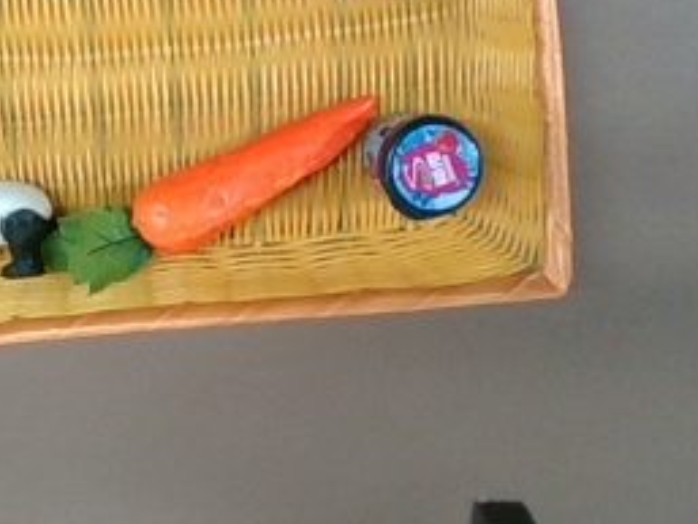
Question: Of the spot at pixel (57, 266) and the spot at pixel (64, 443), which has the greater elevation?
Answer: The spot at pixel (57, 266) is higher.

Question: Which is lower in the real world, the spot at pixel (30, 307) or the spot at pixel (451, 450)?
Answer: It's the spot at pixel (451, 450).

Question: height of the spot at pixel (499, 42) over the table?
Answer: Its height is 38mm.

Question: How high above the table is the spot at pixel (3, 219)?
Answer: It's 37mm up.

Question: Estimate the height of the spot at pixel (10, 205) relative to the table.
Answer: It's 34mm up.

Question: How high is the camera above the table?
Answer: The camera is at 581mm.

